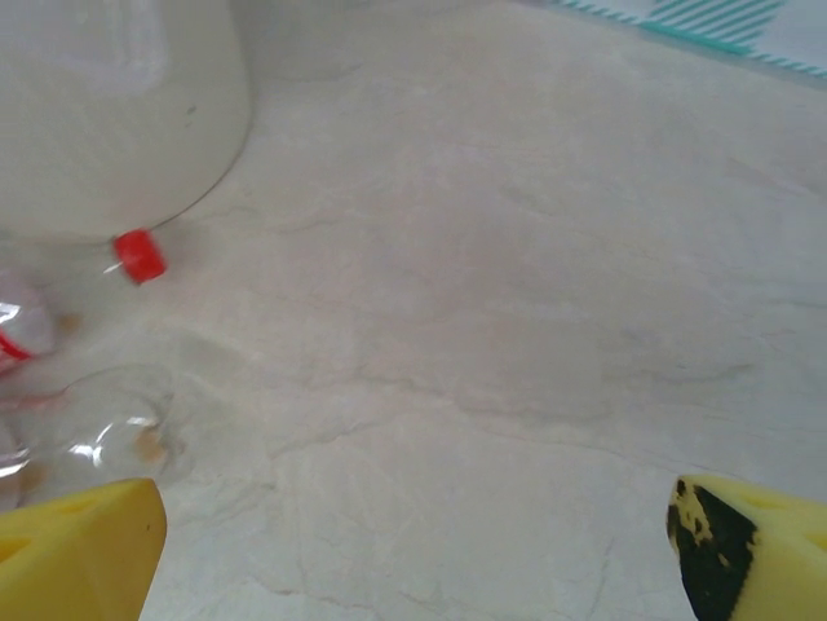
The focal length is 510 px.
1. Is the claim 'the red bottle cap at 140,255 is not on the left side of the photo' correct?
no
2. If the red bottle cap at 140,255 were dragged vertically to the bottom of the photo, would the bottom-left quarter contain it?
yes
3. The bin at 118,104 would end up on which side, left or right, if the picture were turned through 360°?
left
